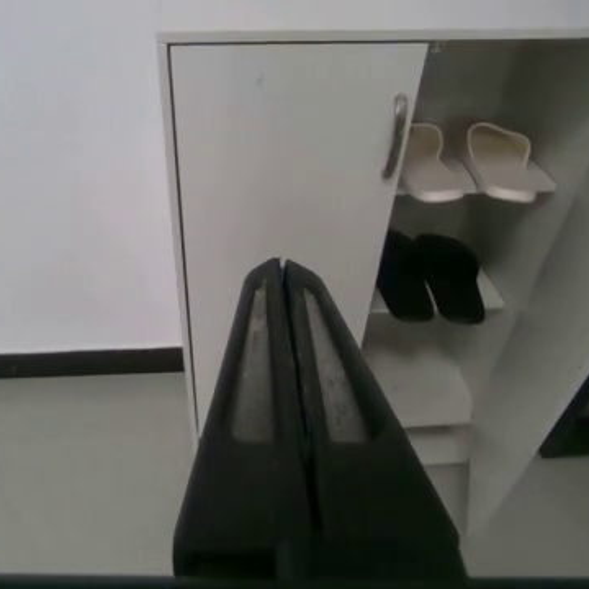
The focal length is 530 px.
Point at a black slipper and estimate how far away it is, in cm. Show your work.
Position in the image: (449, 264)
Opposite edges: (429, 287), (478, 267)
Span in the image = √((478 - 429)² + (287 - 267)²) = 53 px
Real span ≈ 10.1 cm
Depth = focal length × real span / span in the image = 530 × 10.1 / 53 = 101.0 cm
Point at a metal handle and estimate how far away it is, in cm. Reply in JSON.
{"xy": [398, 98], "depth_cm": 60.1}
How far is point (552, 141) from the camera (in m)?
0.789
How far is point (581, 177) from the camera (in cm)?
72.3
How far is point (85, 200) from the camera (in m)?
1.008
